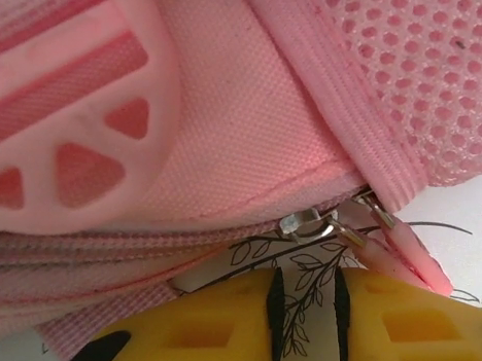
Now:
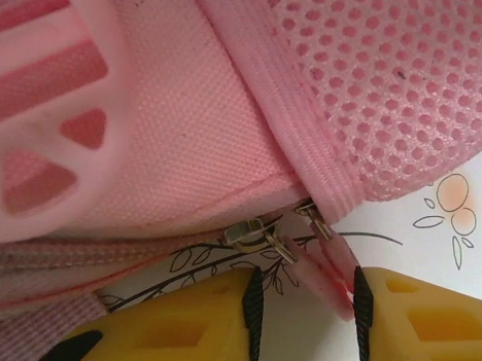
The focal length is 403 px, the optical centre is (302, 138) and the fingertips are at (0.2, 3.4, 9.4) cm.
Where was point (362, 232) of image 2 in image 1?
[427, 222]
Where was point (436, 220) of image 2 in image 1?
out of view
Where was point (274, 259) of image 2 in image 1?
[334, 251]
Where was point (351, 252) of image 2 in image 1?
[420, 242]
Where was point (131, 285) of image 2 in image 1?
[194, 278]
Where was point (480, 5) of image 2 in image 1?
out of view
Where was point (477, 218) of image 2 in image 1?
out of view
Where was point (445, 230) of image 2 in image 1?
out of view
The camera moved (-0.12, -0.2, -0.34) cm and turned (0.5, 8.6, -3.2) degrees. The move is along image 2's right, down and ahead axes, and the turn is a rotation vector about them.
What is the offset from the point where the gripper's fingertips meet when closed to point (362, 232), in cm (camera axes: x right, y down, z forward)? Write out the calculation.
Same point in image 1: (427, 222)
Lens distortion: small
Corrected for the turn = (427, 222) rotated by (-0.5, -8.6, 3.2) degrees = (359, 228)
Shift in y = 228 - 232 = -4 px, too small to triangulate
Depth by eye ≈ 11.2 cm
Right of the camera = (x - centre x) × depth / focal length = (362 - 302) × 11.2 / 403 = 1.7 cm
Down from the camera = (y - centre y) × depth / focal length = (232 - 138) × 11.2 / 403 = 2.6 cm
From the fingertips = (right, down, depth) - fingertips = (1.7, 2.6, 11.2) - (0.2, 3.4, 9.4) = (1.5, -0.8, 1.8) cm
Between the fingers? no
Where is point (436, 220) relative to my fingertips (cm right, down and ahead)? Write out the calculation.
Same point in image 1: out of view, so can't triangulate
Depth by eye ≈ 12.1 cm
Right of the camera = (x - centre x) × depth / focal length = (436 - 302) × 12.1 / 403 = 4.0 cm
Down from the camera = (y - centre y) × depth / focal length = (220 - 138) × 12.1 / 403 = 2.5 cm
From the fingertips = (right, down, depth) - fingertips = (4.0, 2.5, 12.1) - (0.2, 3.4, 9.4) = (3.8, -0.9, 2.7) cm
Between the fingers? no
